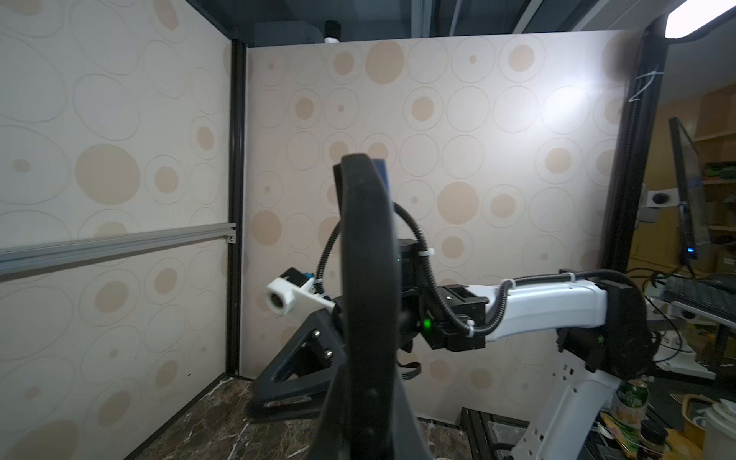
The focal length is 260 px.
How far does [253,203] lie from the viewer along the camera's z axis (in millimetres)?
806

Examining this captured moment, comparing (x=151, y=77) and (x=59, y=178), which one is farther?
(x=151, y=77)

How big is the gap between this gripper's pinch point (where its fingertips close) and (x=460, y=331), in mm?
234

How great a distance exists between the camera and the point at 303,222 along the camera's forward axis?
0.778 metres

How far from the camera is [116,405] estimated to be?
53.2cm

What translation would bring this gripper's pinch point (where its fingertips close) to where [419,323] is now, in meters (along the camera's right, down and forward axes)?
(0.068, 0.055, 0.217)

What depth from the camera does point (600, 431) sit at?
67.4 cm

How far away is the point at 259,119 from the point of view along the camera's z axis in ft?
2.553

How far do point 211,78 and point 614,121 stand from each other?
101.2 centimetres

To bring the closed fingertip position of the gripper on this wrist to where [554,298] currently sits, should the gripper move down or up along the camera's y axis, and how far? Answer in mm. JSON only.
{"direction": "down", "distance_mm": 31}

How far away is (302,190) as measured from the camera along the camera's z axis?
77.0cm

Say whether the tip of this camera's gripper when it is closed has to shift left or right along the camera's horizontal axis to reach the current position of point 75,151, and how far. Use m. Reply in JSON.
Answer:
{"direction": "left", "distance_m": 0.487}

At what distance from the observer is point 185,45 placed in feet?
1.998

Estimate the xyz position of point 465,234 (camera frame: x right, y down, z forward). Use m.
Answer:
(0.269, 0.012, 0.689)

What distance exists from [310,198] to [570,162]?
0.682m

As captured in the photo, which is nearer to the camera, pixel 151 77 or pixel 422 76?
pixel 151 77

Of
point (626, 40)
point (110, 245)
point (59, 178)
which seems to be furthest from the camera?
point (626, 40)

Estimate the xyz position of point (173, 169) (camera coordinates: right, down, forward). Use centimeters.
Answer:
(-45.0, -13.5, 60.8)

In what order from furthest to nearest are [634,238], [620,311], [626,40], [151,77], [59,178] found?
[634,238]
[626,40]
[151,77]
[59,178]
[620,311]

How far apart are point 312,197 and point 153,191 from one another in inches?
14.46

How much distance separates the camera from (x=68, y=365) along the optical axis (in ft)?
1.480

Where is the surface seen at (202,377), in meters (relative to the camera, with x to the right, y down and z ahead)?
(-0.470, 0.400, 0.746)

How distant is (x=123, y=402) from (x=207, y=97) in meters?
0.691

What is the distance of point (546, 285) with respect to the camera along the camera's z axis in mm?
346

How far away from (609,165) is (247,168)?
96.6 centimetres

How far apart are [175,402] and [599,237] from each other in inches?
44.77
